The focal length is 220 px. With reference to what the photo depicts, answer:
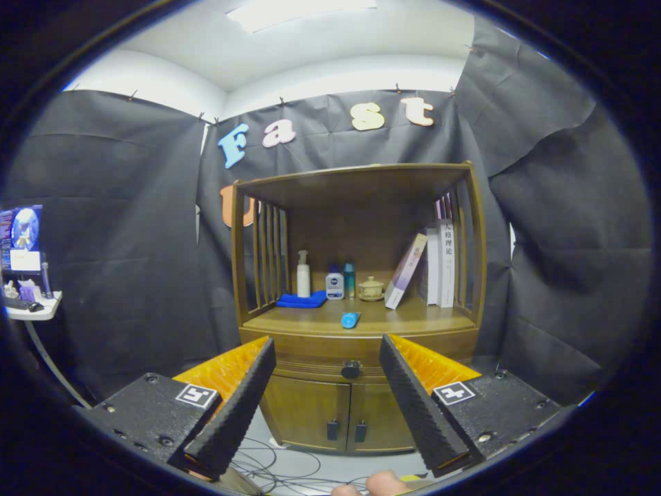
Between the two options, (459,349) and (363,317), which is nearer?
(459,349)

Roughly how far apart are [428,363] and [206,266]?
1398 millimetres

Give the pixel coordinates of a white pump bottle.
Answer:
(303, 274)

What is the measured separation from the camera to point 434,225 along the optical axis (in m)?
0.57

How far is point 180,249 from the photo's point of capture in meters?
1.08

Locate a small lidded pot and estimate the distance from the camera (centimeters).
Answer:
(370, 288), 67.4 centimeters

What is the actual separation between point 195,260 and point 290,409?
3.662 feet

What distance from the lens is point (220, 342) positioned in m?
1.19

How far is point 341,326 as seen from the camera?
1.510 ft

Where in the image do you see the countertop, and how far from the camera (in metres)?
(404, 318), 0.480 metres

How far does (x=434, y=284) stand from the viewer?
0.56 meters

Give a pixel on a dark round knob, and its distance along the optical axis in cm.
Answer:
[350, 369], 35.9 cm

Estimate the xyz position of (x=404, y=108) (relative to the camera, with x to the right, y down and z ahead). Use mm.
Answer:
(481, -1036, 1091)

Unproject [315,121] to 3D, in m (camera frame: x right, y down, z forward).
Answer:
(-0.093, -0.941, 1.212)

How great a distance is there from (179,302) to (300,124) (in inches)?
57.90

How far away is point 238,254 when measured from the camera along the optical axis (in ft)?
1.58

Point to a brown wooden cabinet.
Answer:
(356,324)

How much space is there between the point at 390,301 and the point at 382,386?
267mm

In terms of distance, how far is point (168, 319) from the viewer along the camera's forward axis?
3.034 ft

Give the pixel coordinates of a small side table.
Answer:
(46, 313)

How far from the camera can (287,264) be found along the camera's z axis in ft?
2.55

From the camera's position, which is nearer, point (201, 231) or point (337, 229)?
point (337, 229)

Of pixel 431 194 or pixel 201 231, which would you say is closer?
pixel 431 194
